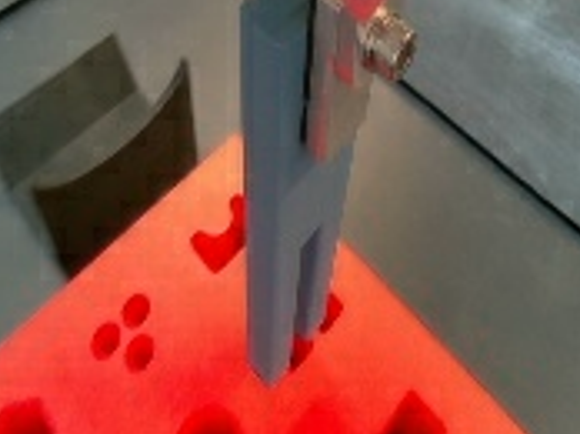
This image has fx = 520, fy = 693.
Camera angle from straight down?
37 degrees.
